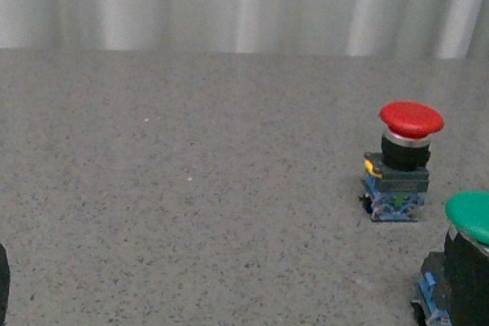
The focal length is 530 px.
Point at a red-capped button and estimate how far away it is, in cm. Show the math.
Position in the image: (412, 121)
Edges: (382, 119), (443, 119)
Size in the image = 443 − 382 = 61 px
Real size ≈ 3.7 cm
Distance = focal length × real size ÷ size in the image = 530 × 3.7 ÷ 61 = 32.1 cm
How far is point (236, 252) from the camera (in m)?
0.335
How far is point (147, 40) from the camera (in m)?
0.674
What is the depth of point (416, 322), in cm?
28.6
